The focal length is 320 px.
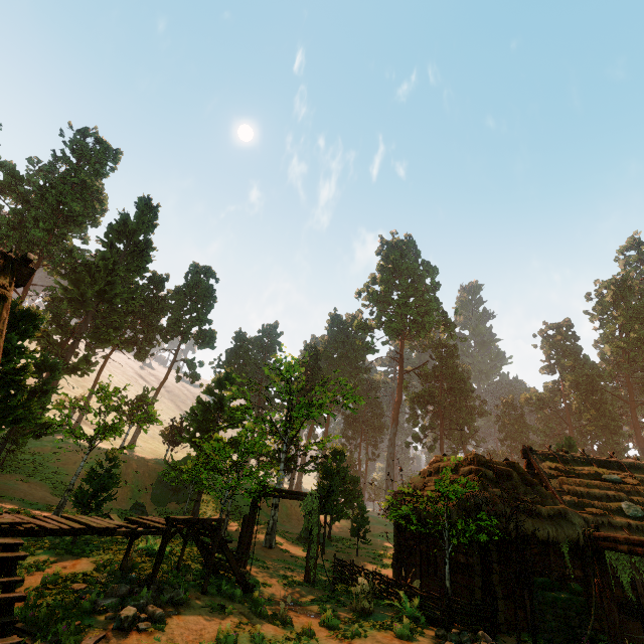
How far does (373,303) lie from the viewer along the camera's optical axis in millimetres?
60750

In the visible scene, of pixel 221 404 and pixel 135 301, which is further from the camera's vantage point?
pixel 135 301

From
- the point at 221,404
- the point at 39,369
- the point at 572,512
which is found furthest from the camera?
the point at 221,404

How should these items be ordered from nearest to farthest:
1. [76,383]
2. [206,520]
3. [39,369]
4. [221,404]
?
1. [206,520]
2. [39,369]
3. [221,404]
4. [76,383]

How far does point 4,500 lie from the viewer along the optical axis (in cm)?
1883

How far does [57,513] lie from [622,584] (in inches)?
1109

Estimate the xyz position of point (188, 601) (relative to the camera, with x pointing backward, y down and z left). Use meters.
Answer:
(-9.26, 8.03, 3.83)

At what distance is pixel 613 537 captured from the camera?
873 centimetres

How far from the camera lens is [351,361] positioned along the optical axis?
6384cm

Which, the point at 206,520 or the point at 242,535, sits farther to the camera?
the point at 242,535

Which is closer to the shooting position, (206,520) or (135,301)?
(206,520)

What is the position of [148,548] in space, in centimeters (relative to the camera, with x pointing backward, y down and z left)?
(-1277, 900, 688)

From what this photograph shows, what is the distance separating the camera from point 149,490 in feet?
103

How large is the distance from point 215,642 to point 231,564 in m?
4.16

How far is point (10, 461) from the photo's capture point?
25672mm

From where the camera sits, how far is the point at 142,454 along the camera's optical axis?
1688 inches

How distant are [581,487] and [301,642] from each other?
59.5 ft

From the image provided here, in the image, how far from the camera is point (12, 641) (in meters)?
5.17

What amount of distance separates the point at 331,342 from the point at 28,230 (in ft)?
159

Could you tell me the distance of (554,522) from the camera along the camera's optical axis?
1434 cm

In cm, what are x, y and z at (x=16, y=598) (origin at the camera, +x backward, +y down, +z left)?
(-561, 481, 532)

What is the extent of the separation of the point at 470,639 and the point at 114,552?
12.7 meters

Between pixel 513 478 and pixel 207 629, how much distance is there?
1489 cm
